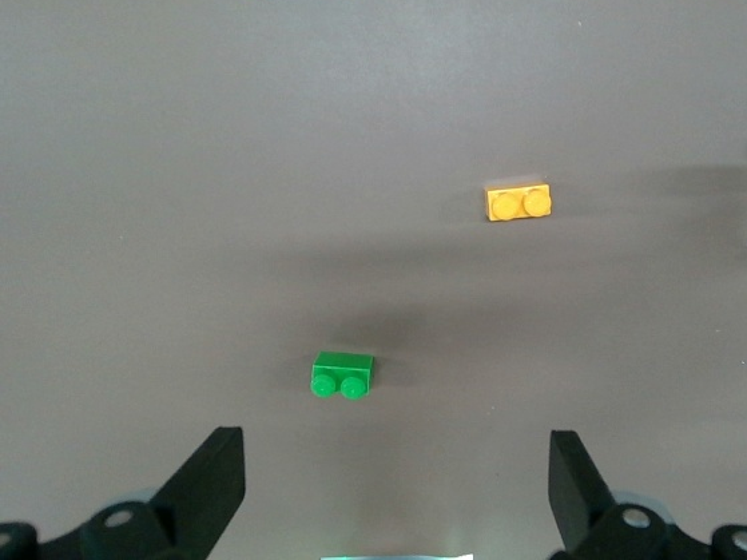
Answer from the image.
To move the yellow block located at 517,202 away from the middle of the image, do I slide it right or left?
Right.
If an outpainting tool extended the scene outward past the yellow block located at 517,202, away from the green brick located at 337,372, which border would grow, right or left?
Right.
